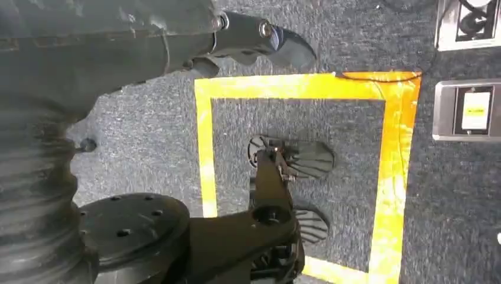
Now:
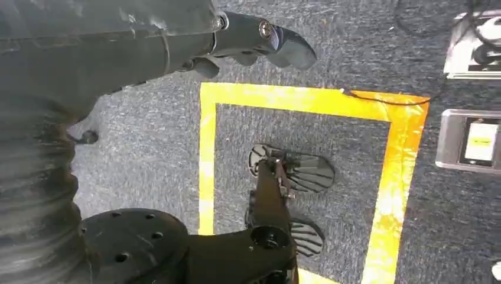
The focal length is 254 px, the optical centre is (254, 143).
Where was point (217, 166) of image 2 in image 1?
[217, 162]
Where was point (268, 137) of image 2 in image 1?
[265, 127]
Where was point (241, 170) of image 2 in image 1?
[241, 163]
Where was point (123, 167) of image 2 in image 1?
[123, 172]
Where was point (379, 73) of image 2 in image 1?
[369, 52]
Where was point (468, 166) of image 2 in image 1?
[465, 136]
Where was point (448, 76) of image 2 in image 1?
[437, 49]
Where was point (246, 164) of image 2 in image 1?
[245, 157]
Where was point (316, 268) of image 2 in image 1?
[323, 255]
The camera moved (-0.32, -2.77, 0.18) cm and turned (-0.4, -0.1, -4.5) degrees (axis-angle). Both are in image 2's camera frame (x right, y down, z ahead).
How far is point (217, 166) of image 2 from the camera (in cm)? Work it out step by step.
In image 1: (217, 162)
Lens distortion: small
With the camera's turn undone = (217, 162) rotated by (0.4, 0.1, 4.5) degrees = (216, 157)
Disparity in y = 157 - 166 = -9 px, too small to triangulate
Depth ~ 75.9 cm
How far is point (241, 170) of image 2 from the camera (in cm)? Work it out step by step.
In image 1: (241, 163)
Lens distortion: small
With the camera's turn undone = (241, 163) rotated by (0.4, 0.1, 4.5) degrees = (240, 160)
Disparity in y = 160 - 170 = -10 px
Pixels from centre = 160 - 143 = 17 px
Depth = (focal length * move down - pixels from centre * move ahead) / disparity = (254 * (-2.77) - 17 * 0.18) / (-10) = (-703.58 - 3.06) / (-10) = -706.64 / (-10) = 70.7 cm
